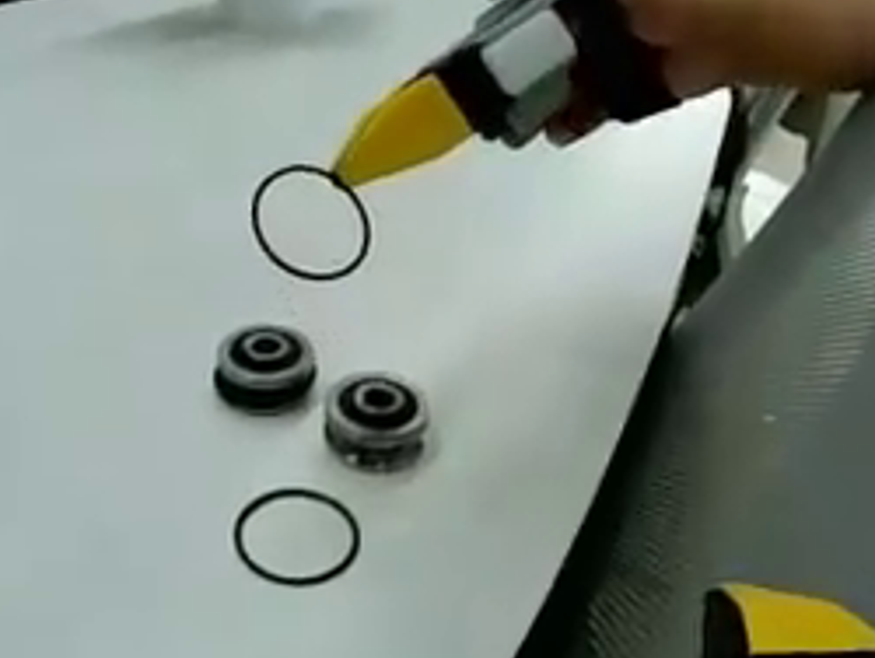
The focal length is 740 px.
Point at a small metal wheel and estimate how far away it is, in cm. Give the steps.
Location: (372, 421)
Opposite edges: (327, 423), (425, 423)
Size in pixels = 425 − 327 = 98 px
Actual size ≈ 3.8 cm
Distance from the camera = focal length × actual size / size in pixels = 740 × 3.8 / 98 = 28.7 cm
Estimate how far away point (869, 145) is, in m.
0.272
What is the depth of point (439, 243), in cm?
45.2
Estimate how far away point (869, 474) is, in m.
0.171
